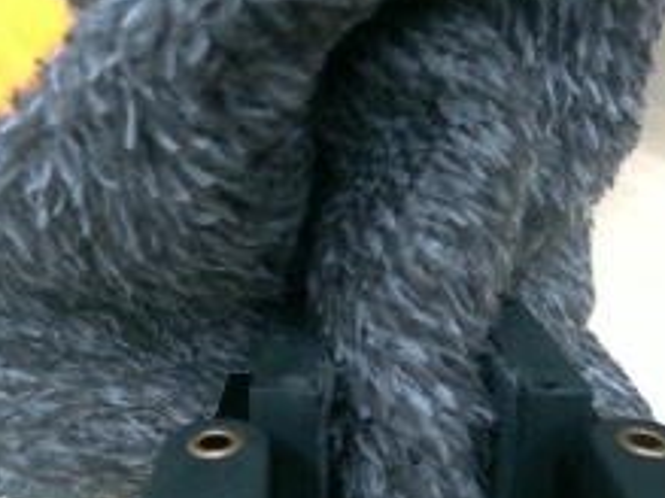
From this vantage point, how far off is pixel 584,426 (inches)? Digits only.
2.9
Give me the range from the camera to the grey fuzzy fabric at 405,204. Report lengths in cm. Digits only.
8.1
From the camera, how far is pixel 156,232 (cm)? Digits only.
8.0
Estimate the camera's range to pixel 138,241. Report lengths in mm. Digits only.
81
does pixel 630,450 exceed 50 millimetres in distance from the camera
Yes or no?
yes
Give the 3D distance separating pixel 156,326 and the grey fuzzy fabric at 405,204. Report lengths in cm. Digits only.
3.9
